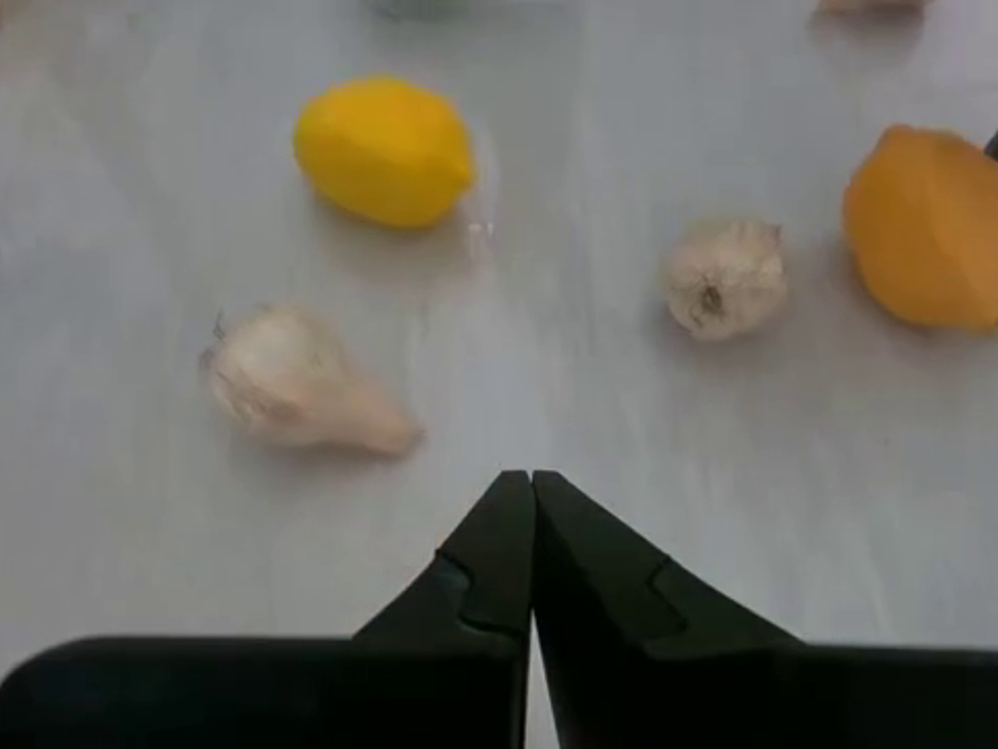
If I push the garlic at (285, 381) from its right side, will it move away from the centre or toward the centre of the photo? away from the centre
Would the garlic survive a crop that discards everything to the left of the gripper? no
